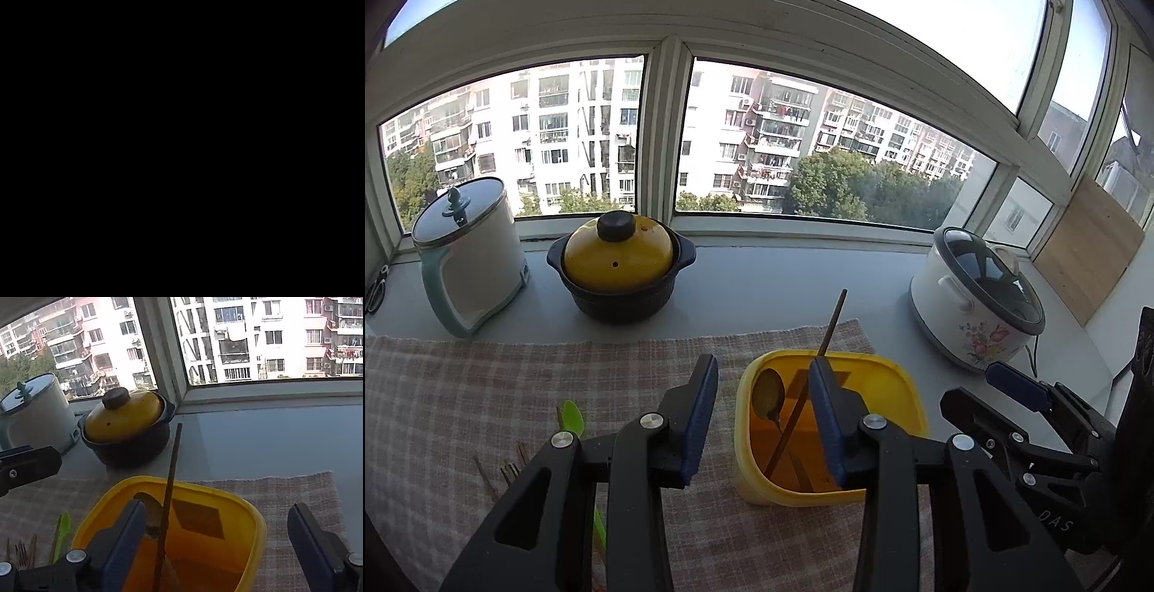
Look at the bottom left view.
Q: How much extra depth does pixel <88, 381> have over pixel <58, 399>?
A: 0.125m
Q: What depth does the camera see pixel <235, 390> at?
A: 0.570m
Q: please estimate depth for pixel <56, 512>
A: 0.430m
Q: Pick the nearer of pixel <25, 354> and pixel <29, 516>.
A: pixel <29, 516>
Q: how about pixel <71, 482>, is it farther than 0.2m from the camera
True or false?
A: true
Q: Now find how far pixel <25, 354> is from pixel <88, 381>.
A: 0.225m
